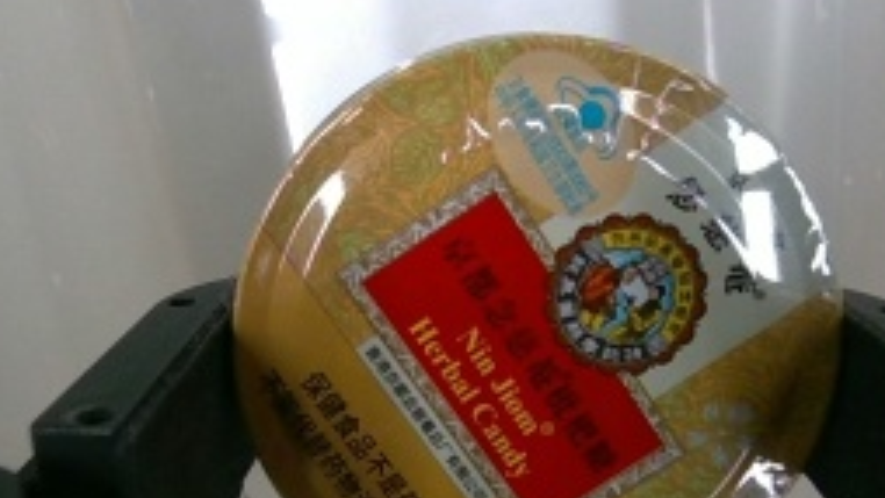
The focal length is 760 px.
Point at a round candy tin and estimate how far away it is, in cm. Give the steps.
Pixel: (538, 311)
Opposite edges: (262, 221), (812, 441)
Size in pixels = √((812 − 262)² + (441 − 221)²) = 592 px
Actual size ≈ 6.7 cm
Distance = focal length × actual size / size in pixels = 760 × 6.7 / 592 = 8.6 cm
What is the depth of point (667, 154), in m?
0.078
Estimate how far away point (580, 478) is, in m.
0.086
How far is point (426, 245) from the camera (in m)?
0.080
